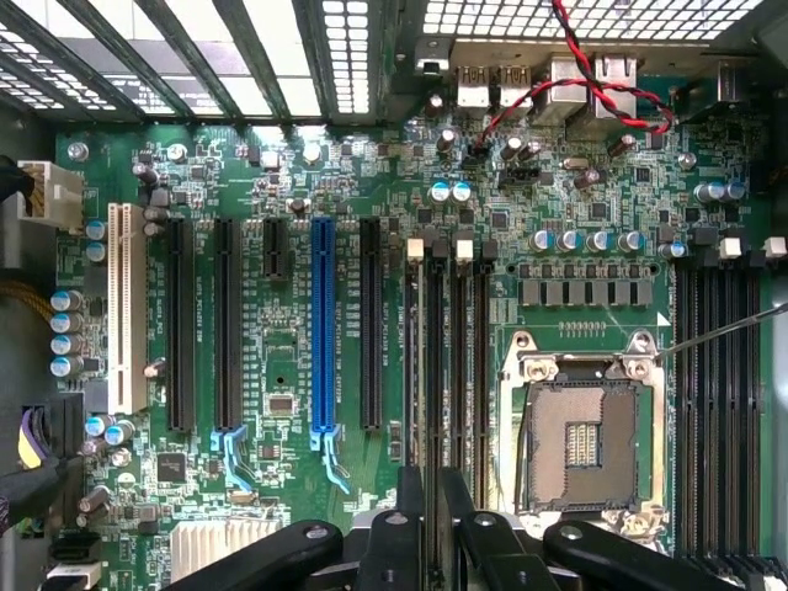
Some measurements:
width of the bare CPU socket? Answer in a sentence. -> It's about 1.9 inches across.
